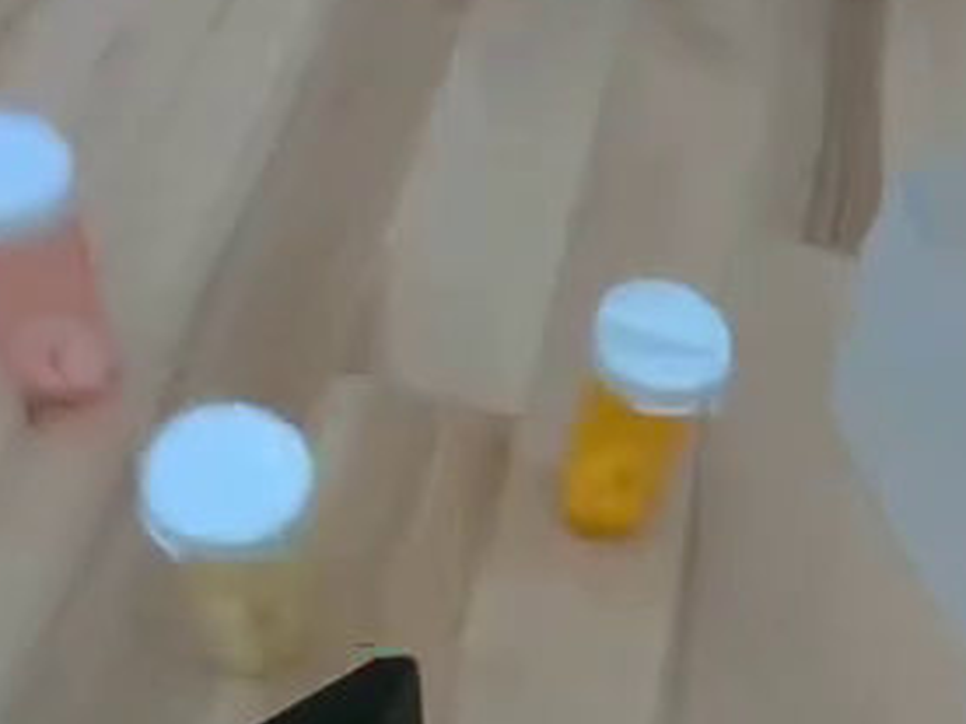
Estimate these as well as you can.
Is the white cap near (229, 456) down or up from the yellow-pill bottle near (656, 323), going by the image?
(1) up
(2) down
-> 2
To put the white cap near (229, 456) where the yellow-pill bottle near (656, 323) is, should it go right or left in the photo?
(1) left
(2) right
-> 2
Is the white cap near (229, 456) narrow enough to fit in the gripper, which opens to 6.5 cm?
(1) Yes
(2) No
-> 1
